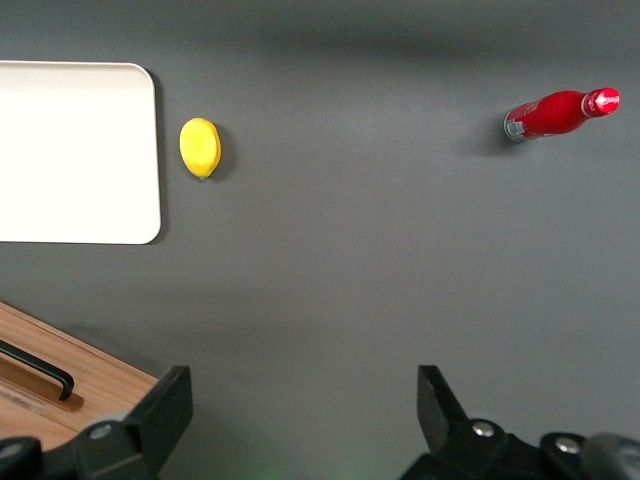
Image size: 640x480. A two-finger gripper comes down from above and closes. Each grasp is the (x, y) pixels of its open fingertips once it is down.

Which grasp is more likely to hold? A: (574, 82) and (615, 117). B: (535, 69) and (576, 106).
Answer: A

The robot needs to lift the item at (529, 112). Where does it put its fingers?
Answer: [[580, 140], [590, 70]]

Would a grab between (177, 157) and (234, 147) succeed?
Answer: Yes

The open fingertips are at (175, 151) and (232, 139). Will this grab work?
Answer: Yes

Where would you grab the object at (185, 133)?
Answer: [[178, 148], [232, 145]]

